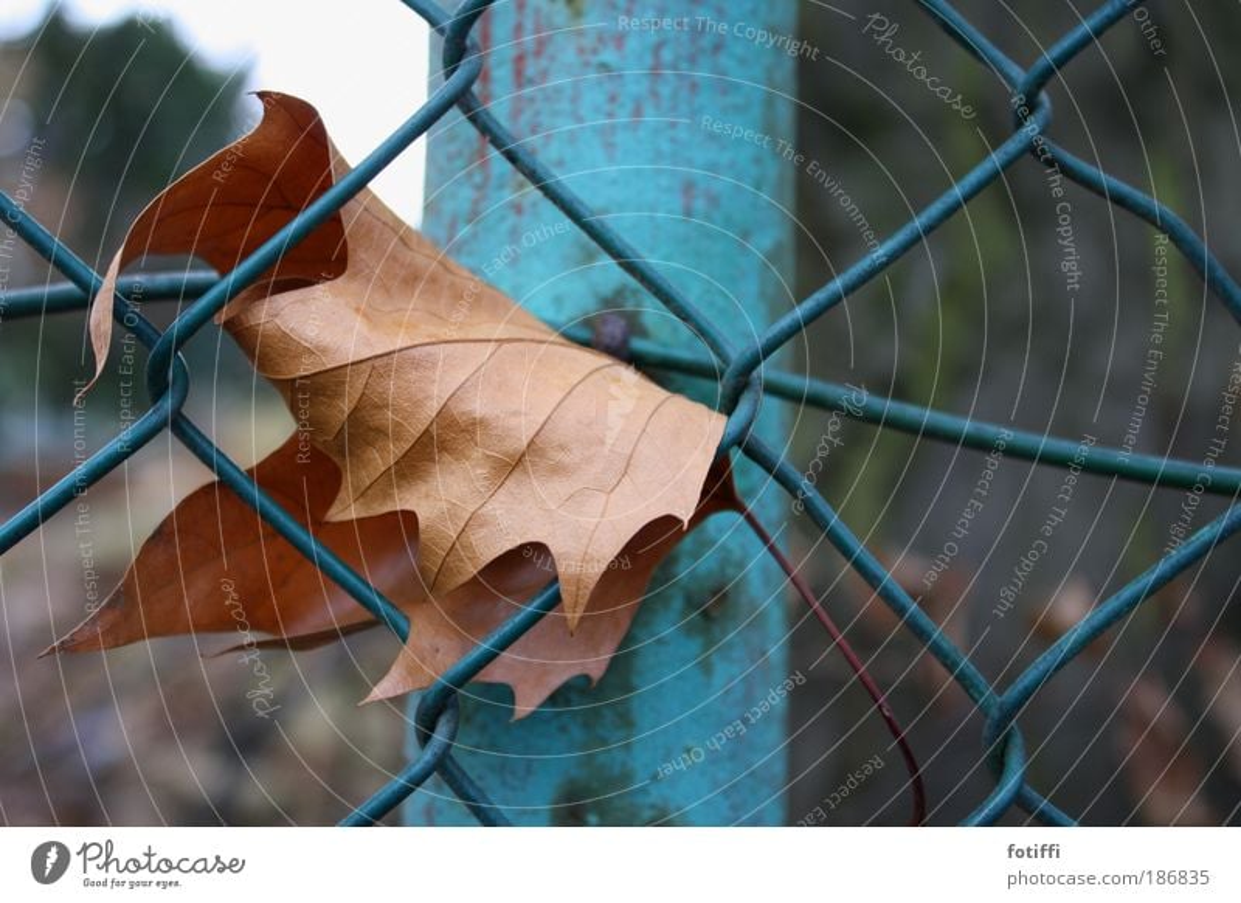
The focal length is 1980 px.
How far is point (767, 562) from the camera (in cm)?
25.7
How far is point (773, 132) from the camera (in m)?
0.260
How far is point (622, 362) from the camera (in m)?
0.246
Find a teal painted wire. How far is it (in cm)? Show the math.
Location: (894, 599)
Opposite edges: (751, 435), (1071, 823)
Apparent size = √((1071 − 751)² + (823 − 435)²) = 503 px
Actual size ≈ 6.3 cm
Depth = focal length × actual size / apparent size = 1980 × 6.3 / 503 = 24.8 cm
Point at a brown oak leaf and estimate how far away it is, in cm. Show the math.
Location: (408, 438)
Opposite edges: (134, 228), (632, 610)
Apparent size = √((632 − 134)² + (610 − 228)²) = 628 px
Actual size ≈ 7.4 cm
Depth = focal length × actual size / apparent size = 1980 × 7.4 / 628 = 23.3 cm
